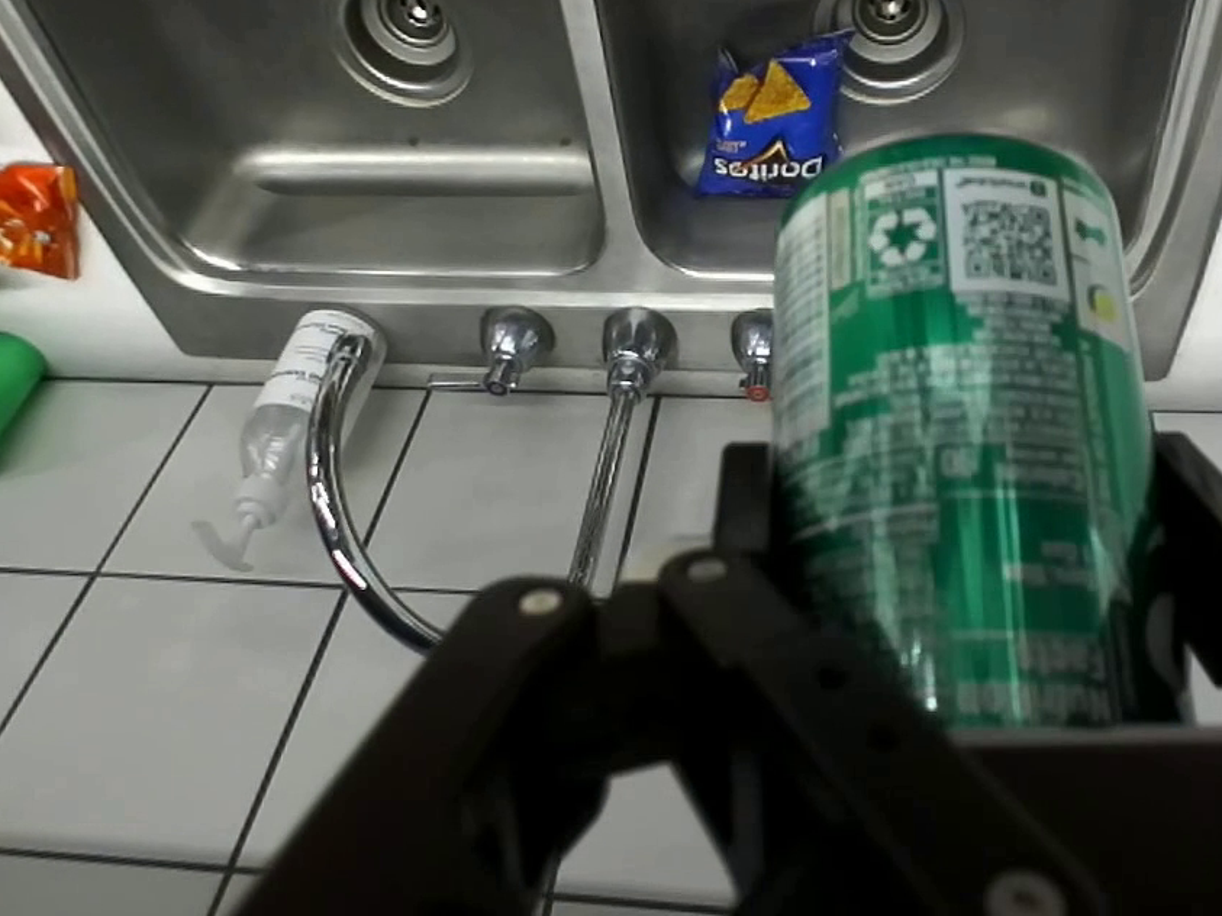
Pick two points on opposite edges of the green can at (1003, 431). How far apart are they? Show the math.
True size ≈ 5.4 cm
Edges: (773, 431), (1151, 431)
Size in pixels = 1151 − 773 = 378 px
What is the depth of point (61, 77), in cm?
71.5
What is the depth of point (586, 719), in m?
0.115
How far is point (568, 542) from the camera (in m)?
0.786
